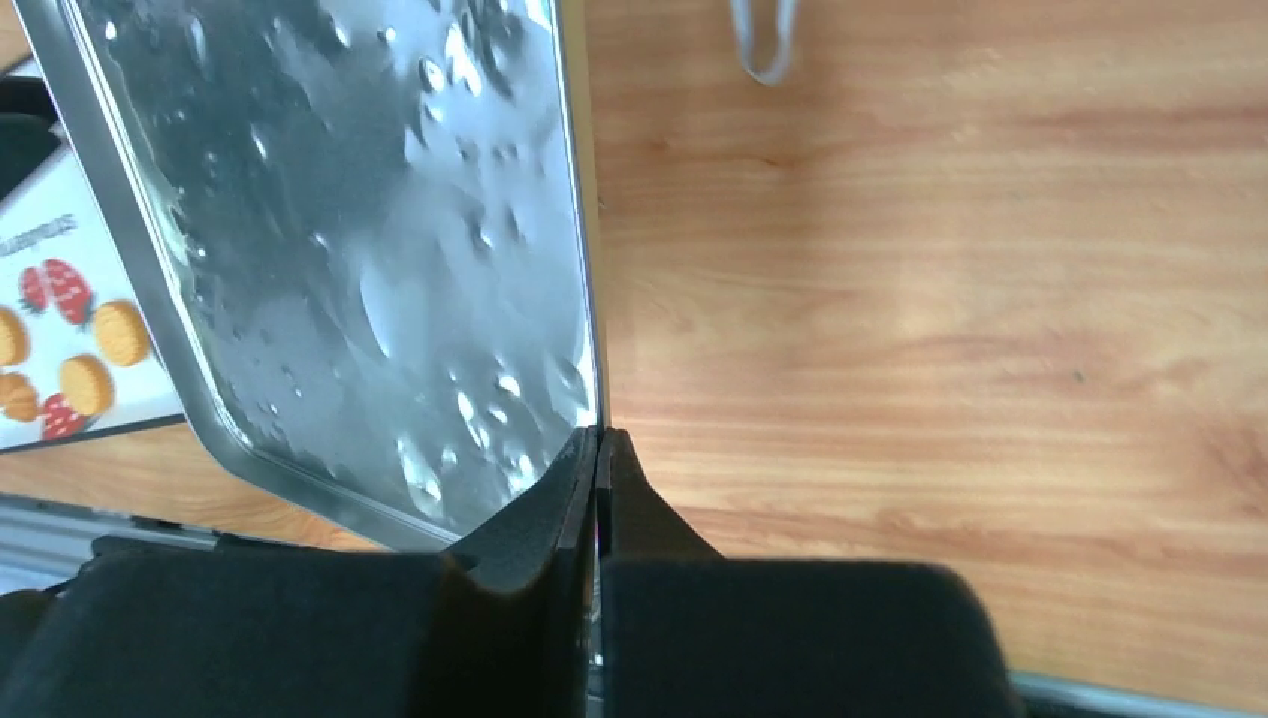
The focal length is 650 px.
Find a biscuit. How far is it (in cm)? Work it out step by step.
Pixel: (81, 374)
Edges: (76, 356), (95, 413)
Apparent size = √((95 − 76)² + (413 − 356)²) = 60 px
Physical size ≈ 4.7 cm
Distance from the camera = focal length × physical size ÷ apparent size = 650 × 4.7 ÷ 60 = 50.9 cm
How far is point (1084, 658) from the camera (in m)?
0.30
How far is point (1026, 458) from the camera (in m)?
0.29
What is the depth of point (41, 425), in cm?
54.6
